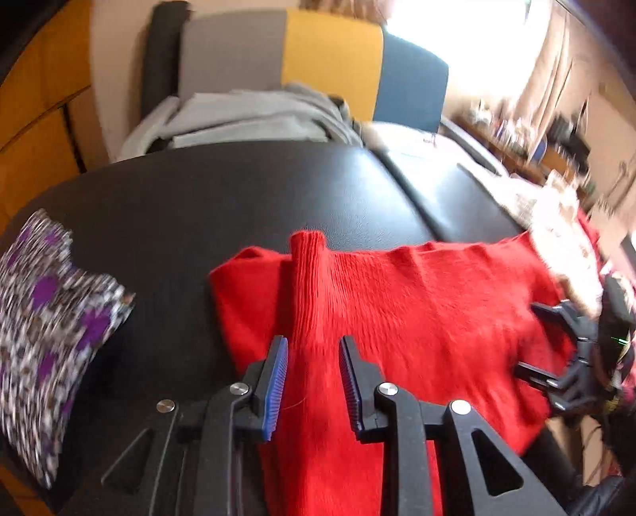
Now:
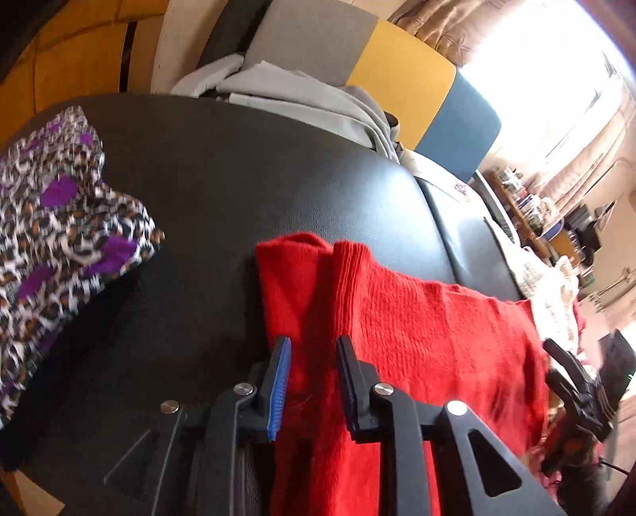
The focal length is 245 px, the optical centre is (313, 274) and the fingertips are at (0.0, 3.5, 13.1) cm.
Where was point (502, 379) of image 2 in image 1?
[511, 327]
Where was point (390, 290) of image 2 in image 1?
[350, 270]
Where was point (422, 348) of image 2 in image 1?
[395, 319]
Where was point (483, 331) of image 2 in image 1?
[473, 282]
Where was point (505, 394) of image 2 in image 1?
[520, 341]
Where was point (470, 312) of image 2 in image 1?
[451, 267]
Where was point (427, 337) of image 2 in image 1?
[400, 306]
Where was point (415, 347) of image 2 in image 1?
[386, 320]
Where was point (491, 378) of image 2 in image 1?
[496, 330]
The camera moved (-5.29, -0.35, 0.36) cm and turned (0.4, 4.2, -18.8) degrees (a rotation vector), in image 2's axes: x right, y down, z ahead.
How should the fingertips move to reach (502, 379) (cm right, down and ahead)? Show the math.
Same point in image 1: (511, 327)
Lens distortion: too large to triangulate
Depth by eye ≈ 17.8 cm
Right of the camera ≈ 19.4 cm
Down from the camera ≈ 10.9 cm
From the fingertips = (right, down, depth) - fingertips = (19.4, 10.9, 17.8) - (0.0, 3.5, 13.1) = (19.4, 7.4, 4.7) cm
Between the fingers? no
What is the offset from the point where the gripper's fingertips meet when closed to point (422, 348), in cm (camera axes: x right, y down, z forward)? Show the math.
Same point in image 1: (395, 319)
Lens distortion: too large to triangulate
Depth by eye ≈ 15.5 cm
Right of the camera ≈ 7.7 cm
Down from the camera ≈ 5.3 cm
From the fingertips = (right, down, depth) - fingertips = (7.7, 5.3, 15.5) - (0.0, 3.5, 13.1) = (7.7, 1.8, 2.4) cm
Between the fingers? no
